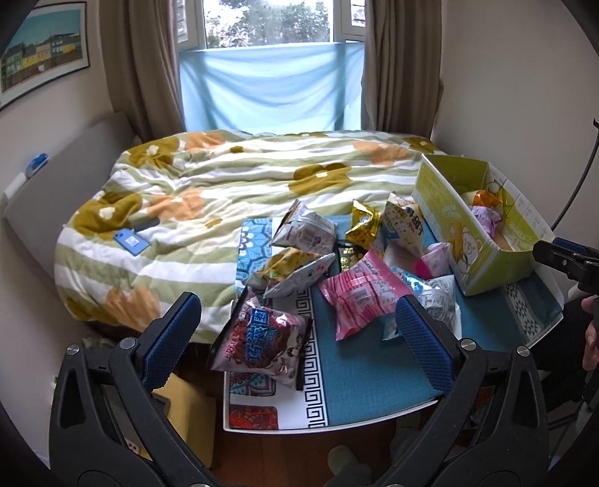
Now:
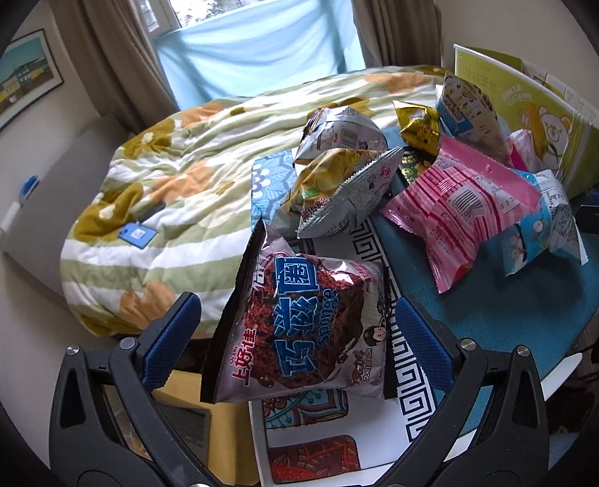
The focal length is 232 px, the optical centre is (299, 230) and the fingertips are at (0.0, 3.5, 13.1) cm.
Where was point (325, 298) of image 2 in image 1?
[271, 329]
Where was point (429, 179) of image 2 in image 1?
[344, 277]
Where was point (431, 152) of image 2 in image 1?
[365, 248]
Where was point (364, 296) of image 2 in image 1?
[290, 332]
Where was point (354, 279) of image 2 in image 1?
[286, 323]
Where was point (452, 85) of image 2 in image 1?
[389, 210]
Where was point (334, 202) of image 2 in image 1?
[286, 282]
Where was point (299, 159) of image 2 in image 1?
[274, 243]
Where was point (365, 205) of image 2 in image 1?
[304, 284]
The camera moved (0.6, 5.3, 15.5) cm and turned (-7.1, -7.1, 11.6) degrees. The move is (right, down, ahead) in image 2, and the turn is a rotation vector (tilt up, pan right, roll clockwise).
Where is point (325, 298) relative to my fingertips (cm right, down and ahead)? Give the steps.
In image 1: (271, 329)
Lens distortion: small
With the camera's turn undone = (271, 329) rotated by (7.1, 7.1, -11.6) degrees = (317, 297)
Disparity in x = 317 - 325 = -8 px, too small to triangulate
Estimated depth ≈ 12.5 cm
Right of the camera ≈ 1.5 cm
Down from the camera ≈ 3.8 cm
Offset = (right, down, depth) - fingertips = (1.5, 3.8, 12.5) - (0.0, 3.5, 13.1) = (1.5, 0.3, -0.6) cm
Between the fingers? yes
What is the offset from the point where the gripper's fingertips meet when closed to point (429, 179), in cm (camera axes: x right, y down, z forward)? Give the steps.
In image 1: (344, 277)
Lens distortion: too large to triangulate
Estimated depth ≈ 17.6 cm
Right of the camera ≈ 11.4 cm
Down from the camera ≈ -4.4 cm
Offset = (right, down, depth) - fingertips = (11.4, -4.4, 17.6) - (0.0, 3.5, 13.1) = (11.4, -7.9, 4.5) cm
Between the fingers? no
